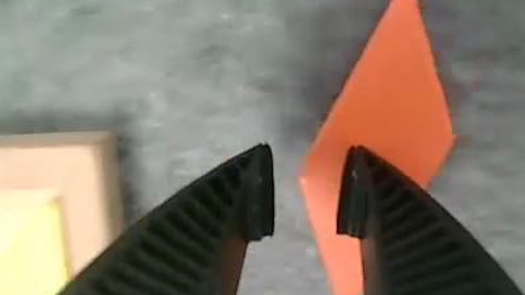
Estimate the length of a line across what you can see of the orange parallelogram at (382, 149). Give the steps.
Real size ≈ 2.7 cm
Edge pixels: (325, 118), (431, 177)
Size in pixels = √((431 - 325)² + (177 - 118)²) = 121 px
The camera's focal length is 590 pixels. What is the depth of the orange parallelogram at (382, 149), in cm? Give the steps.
Distance = focal length × real size / size in pixels = 590 × 2.7 / 121 = 13.2 cm
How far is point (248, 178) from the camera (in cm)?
11.3
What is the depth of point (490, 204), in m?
0.132
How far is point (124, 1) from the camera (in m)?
0.131
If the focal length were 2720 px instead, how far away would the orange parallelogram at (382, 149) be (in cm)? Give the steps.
Distance = focal length × real size / size in pixels = 2720 × 2.7 / 121 = 60.7 cm
